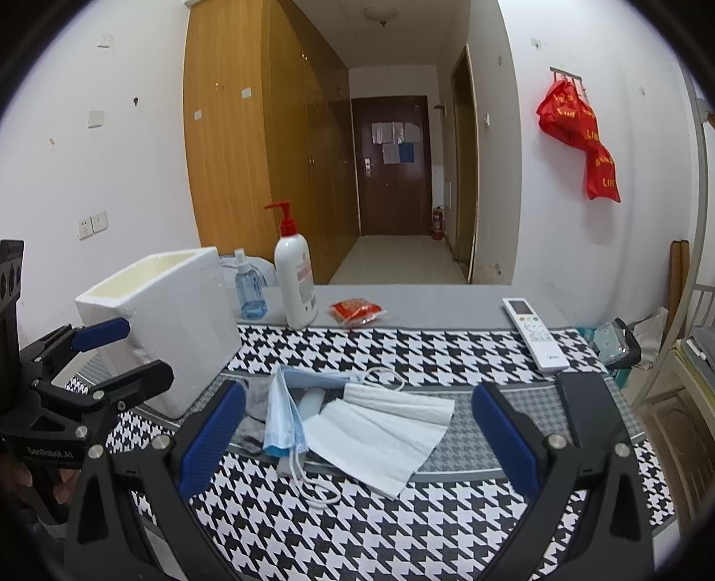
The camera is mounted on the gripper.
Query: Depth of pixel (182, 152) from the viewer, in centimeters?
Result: That's 123.2 cm.
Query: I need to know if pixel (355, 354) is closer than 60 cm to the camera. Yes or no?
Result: Yes.
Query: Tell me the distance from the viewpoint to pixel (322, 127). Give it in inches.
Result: About 81.8 in.
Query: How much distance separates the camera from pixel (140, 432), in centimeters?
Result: I'd say 23.5 cm.
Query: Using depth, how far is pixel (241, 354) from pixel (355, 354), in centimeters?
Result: Roughly 17.1 cm.
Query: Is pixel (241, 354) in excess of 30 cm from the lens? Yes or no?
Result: Yes.
